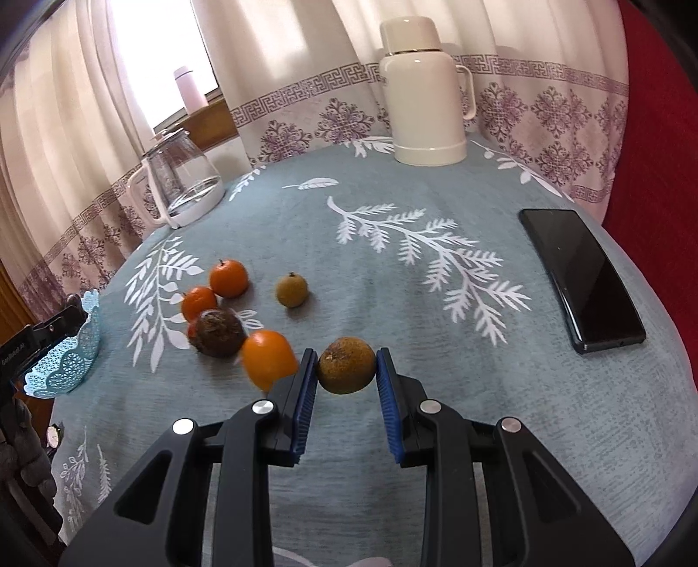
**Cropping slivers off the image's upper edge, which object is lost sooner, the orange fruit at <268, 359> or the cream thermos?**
the cream thermos

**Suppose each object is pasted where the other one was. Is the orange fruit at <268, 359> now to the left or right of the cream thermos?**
right

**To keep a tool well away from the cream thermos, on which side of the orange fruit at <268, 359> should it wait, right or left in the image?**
left

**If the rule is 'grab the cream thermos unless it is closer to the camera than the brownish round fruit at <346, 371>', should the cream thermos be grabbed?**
yes

